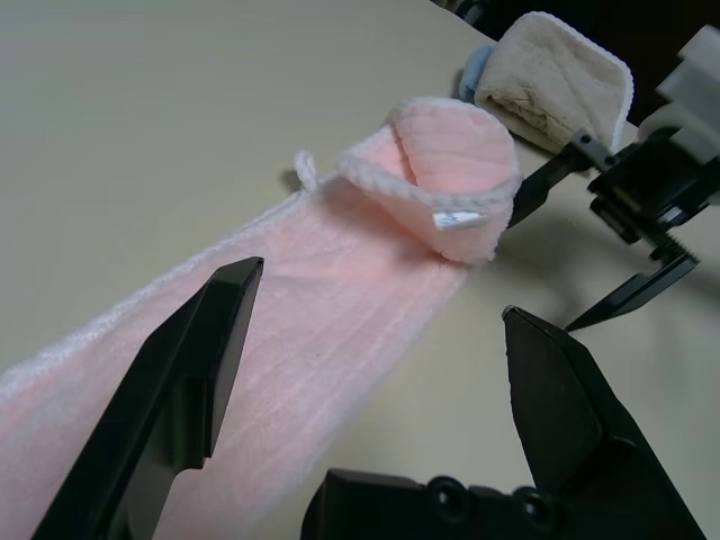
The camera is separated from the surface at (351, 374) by 0.230 metres.
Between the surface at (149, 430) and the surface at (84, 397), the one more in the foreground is the surface at (149, 430).
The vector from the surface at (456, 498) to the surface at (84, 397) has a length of 0.183 metres.
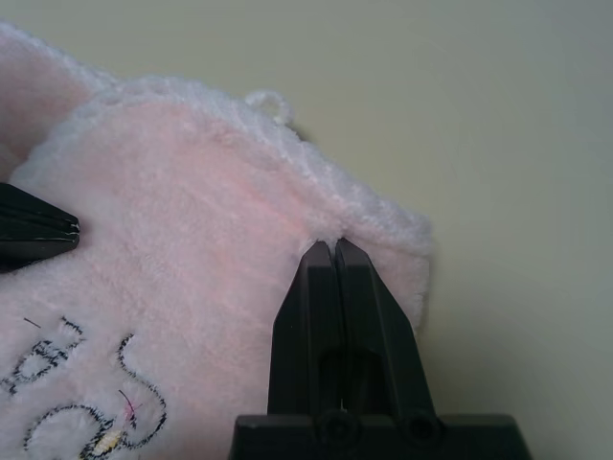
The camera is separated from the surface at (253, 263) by 0.168 metres.
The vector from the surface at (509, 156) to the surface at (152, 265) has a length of 0.164 metres.
